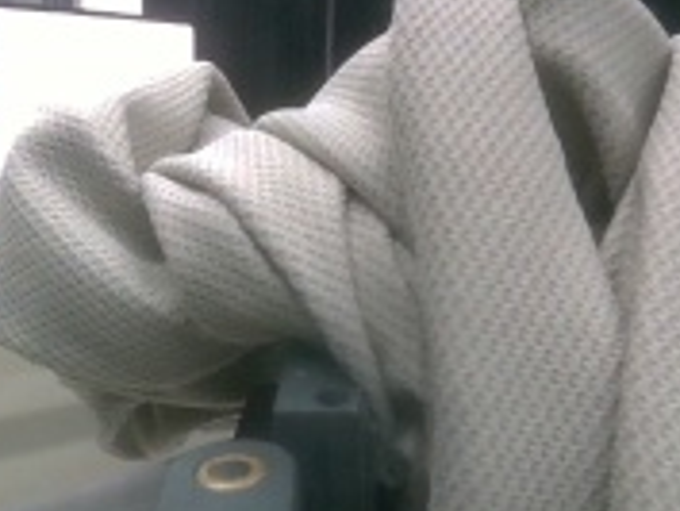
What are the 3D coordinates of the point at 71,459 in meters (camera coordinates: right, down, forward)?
(-0.515, 0.394, 1.620)

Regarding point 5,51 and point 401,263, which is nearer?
point 401,263

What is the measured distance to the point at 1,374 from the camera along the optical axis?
150.4 centimetres

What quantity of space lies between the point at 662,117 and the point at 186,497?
0.058m

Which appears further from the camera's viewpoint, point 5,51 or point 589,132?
point 5,51

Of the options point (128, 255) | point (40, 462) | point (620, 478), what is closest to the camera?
point (620, 478)

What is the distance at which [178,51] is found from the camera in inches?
74.42

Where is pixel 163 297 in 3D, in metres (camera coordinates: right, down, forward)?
(-0.019, 0.005, 0.091)

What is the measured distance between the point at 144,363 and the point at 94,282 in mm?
11

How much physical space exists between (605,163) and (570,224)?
0.47 inches

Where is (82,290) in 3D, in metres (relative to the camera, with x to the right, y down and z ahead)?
(-0.027, 0.004, 0.091)

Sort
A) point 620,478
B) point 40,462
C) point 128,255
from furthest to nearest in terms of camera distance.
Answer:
point 40,462 → point 128,255 → point 620,478

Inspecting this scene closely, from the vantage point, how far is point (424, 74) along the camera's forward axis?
0.082m

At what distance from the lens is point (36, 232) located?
92 mm

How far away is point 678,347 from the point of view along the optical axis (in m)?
0.073

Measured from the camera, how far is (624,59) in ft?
0.281

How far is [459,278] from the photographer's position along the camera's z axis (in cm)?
7.7

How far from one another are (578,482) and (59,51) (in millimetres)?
1809

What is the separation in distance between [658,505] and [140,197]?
6.1 cm

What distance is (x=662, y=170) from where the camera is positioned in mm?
80

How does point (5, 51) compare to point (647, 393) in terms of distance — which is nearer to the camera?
point (647, 393)

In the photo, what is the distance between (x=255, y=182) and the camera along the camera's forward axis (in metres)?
0.089

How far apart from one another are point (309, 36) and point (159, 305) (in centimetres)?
159.9
